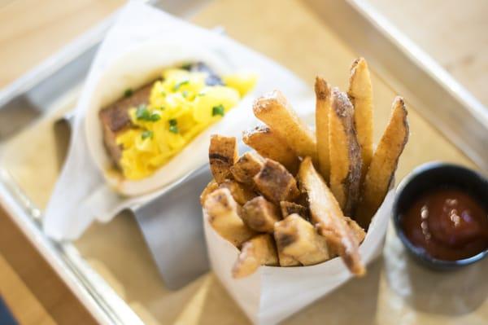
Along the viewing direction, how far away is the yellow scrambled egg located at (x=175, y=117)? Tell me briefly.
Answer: The range from the camera to the yellow scrambled egg located at (x=175, y=117) is 0.505 metres.
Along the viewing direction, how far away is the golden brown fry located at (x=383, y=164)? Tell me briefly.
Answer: The range from the camera to the golden brown fry located at (x=383, y=164) is 0.424 metres.
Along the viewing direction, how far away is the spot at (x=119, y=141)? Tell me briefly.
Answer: The range from the camera to the spot at (x=119, y=141) is 0.515 metres.
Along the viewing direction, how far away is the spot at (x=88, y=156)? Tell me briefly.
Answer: The range from the camera to the spot at (x=88, y=156) is 0.541 metres.
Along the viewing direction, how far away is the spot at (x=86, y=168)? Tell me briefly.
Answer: The range from the camera to the spot at (x=86, y=168) is 0.541 metres.
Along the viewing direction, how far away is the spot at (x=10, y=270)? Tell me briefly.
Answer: The range from the camera to the spot at (x=10, y=270) is 0.503 metres.
